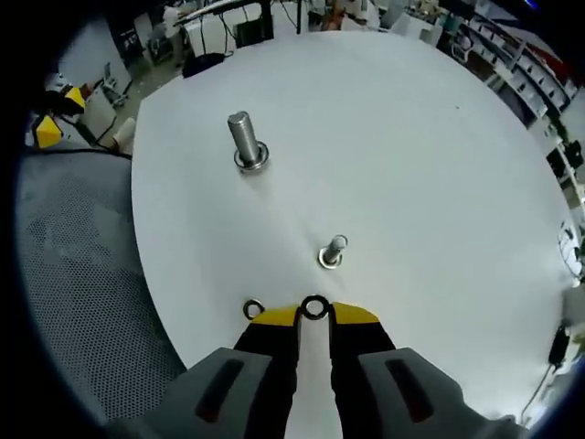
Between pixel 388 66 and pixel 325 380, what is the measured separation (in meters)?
0.55

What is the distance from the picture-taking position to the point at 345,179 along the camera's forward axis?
0.19m

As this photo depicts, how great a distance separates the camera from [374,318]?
84mm

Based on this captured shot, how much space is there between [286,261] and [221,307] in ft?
0.24

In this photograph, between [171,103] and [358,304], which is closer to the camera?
[358,304]

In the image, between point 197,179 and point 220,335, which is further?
point 197,179

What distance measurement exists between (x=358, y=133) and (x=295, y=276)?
182 millimetres

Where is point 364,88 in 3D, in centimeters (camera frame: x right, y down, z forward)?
(9.7, -21.9, 26.0)

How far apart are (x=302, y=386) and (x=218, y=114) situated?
34.5cm

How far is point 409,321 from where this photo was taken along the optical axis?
143mm

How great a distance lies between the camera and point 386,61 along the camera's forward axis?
0.32 meters

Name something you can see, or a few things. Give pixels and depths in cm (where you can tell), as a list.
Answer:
- big threaded stud (246, 143): 15.8 cm
- small washer (314, 306): 12.3 cm
- smaller bolt (333, 252)

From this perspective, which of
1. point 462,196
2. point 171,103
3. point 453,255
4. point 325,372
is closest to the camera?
point 325,372

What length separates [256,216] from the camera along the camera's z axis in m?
0.18

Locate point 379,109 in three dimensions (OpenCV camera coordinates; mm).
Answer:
(108, -163, 239)

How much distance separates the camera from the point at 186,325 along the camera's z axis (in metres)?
0.14

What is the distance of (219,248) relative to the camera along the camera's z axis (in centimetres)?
16.7

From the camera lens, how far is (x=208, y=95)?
26.0 centimetres
